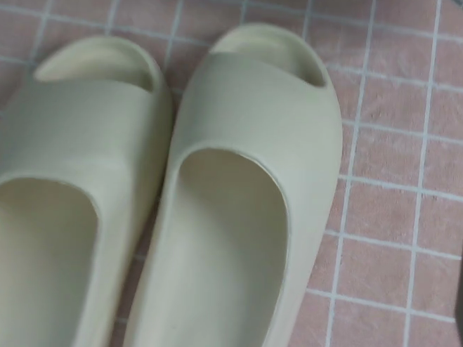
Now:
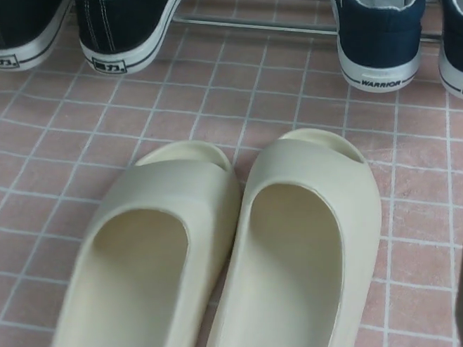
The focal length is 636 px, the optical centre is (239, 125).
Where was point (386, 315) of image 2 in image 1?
[336, 278]
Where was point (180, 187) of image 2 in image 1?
[87, 142]
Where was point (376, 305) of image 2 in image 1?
[324, 261]
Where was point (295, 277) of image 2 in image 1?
[232, 234]
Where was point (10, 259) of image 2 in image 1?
out of view
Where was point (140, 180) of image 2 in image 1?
[36, 121]
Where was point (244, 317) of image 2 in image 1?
[170, 286]
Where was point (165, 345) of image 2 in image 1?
[76, 333]
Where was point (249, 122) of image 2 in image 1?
out of view
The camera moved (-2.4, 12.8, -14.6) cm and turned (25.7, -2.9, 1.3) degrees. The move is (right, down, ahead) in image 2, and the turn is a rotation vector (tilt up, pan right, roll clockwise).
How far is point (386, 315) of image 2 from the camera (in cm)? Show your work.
In image 1: (336, 278)
Lens distortion: small
With the camera's turn undone = (336, 278) rotated by (-25.7, 2.9, -1.3) degrees = (407, 645)
Shift in y = 645 - 315 = 330 px
Pixels from centre = 645 - 125 = 520 px
Depth = (focal length * move down - pixels from centre * move ahead) / shift = (636 * 12.8 - 520 * (-14.6)) / 330 = (8140.8 - (-7592)) / 330 = 15732.8 / 330 = 47.7 cm
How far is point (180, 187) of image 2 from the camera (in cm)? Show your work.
In image 1: (87, 142)
Lens distortion: small
With the camera's turn undone = (87, 142) rotated by (-25.7, 2.9, -1.3) degrees = (108, 454)
Shift in y = 454 - 187 = 267 px
Pixels from centre = 454 - 125 = 329 px
Depth = (focal length * move down - pixels from centre * move ahead) / shift = (636 * 12.8 - 329 * (-14.6)) / 267 = (8140.8 - (-4803.4)) / 267 = 12944.2 / 267 = 48.5 cm
